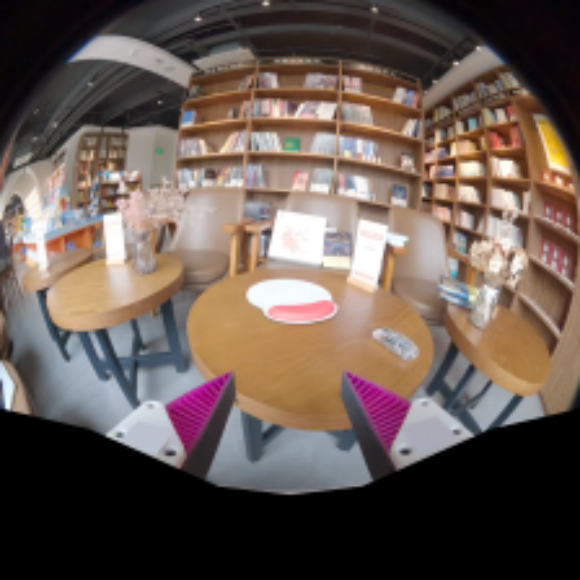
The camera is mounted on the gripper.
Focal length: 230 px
the round wooden table at x=291, y=363 depth from viewpoint - 1.3 feet
distance to the surface at x=122, y=348 minus distance to the small dark mouse at x=394, y=340 - 2.0 feet
the surface at x=216, y=293 camera distance - 2.0 feet
the small dark mouse at x=394, y=340 ↔ the round wooden table at x=291, y=363 distance - 0.8 feet
depth order the surface at x=353, y=154 vs the surface at x=174, y=112 - farther - the surface at x=174, y=112
distance camera to the surface at x=374, y=135 - 6.1 feet
